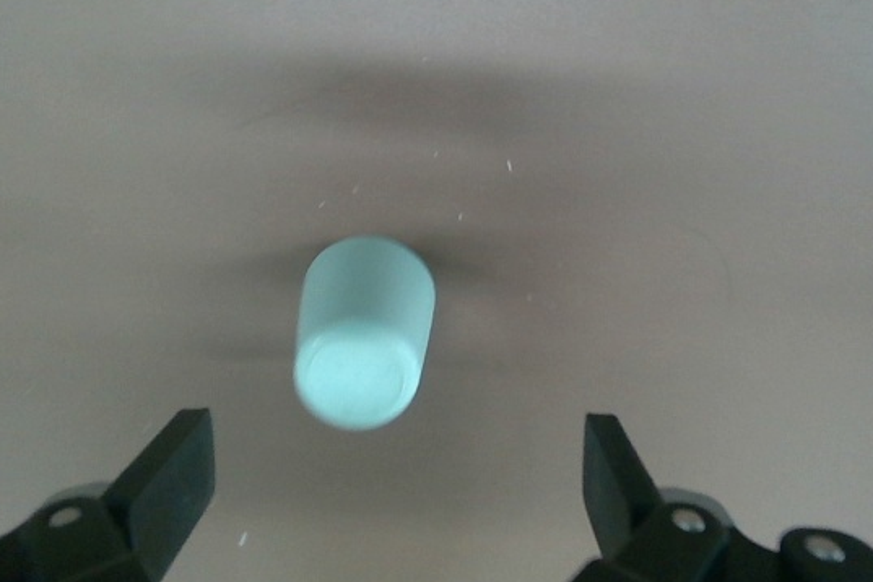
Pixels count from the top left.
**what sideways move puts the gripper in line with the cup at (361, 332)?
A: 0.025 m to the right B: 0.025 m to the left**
B

